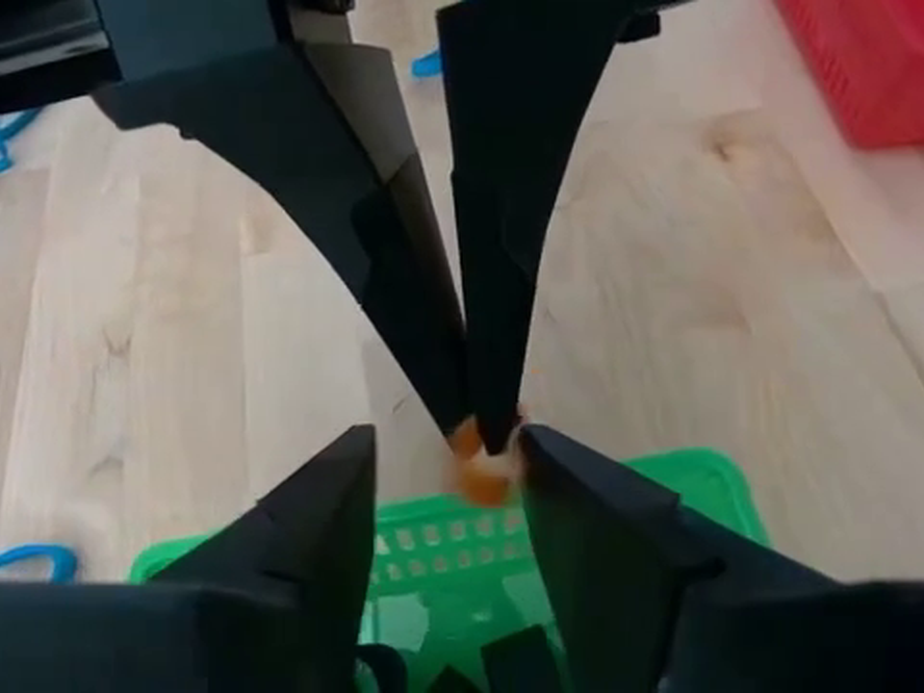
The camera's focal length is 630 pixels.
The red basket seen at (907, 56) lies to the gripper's right.
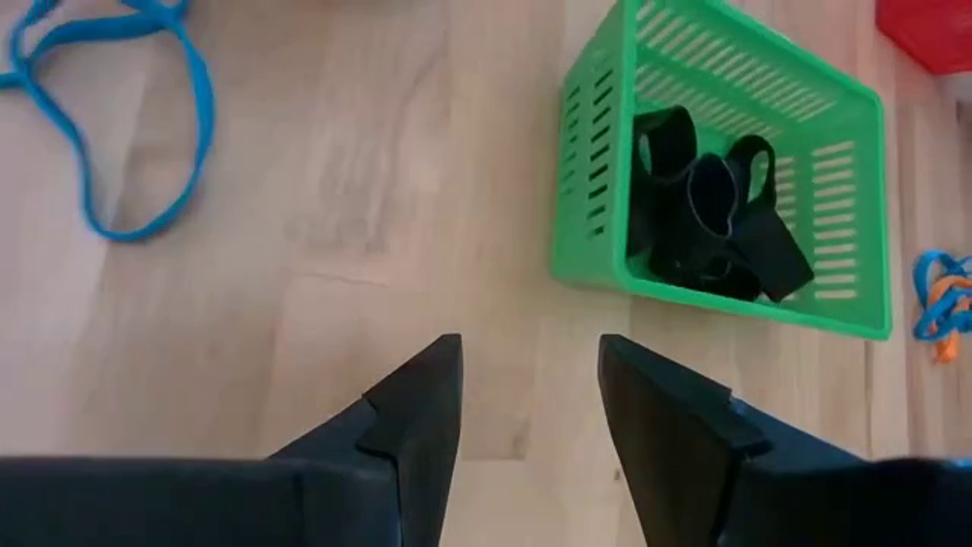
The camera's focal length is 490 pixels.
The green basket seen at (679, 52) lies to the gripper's right.
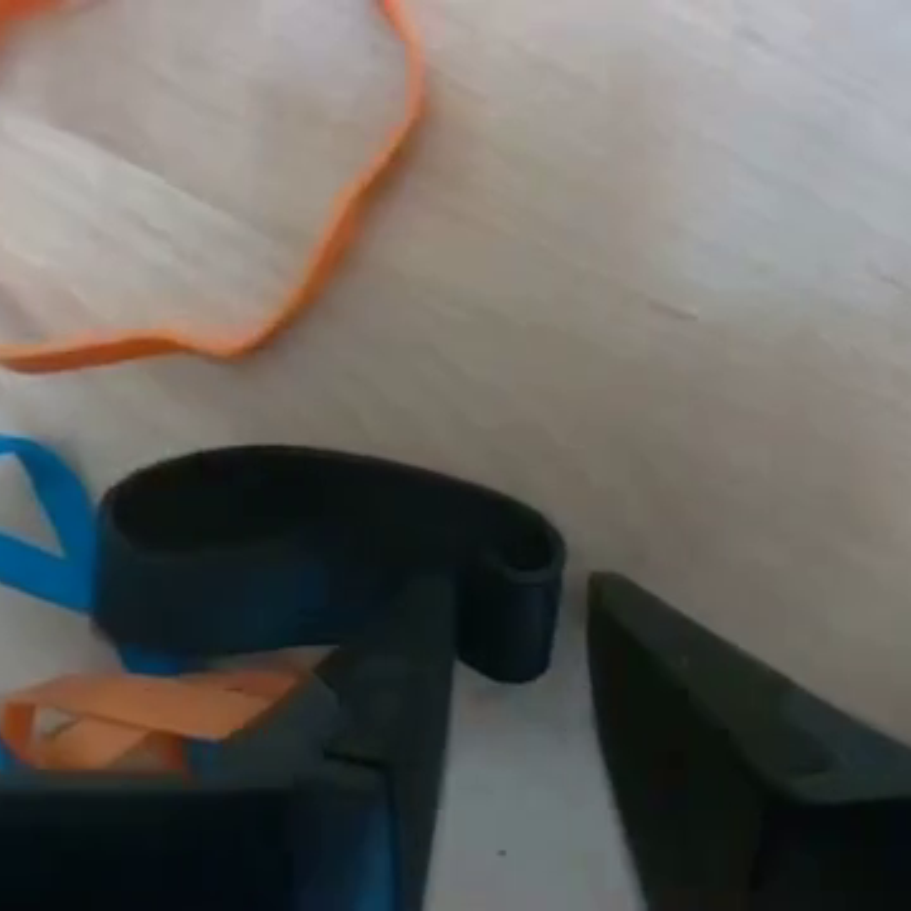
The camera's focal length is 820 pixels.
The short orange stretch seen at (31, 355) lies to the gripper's left.
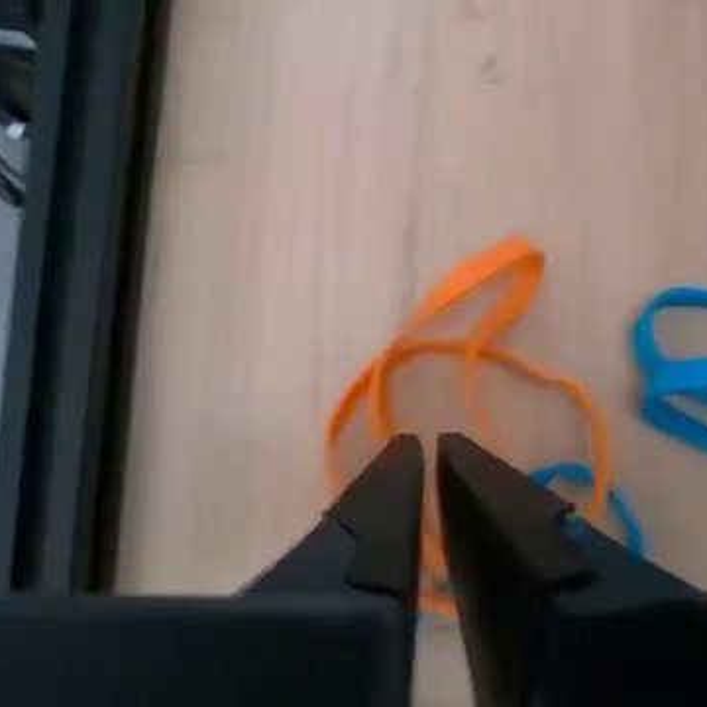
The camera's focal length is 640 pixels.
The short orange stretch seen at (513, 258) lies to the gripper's right.
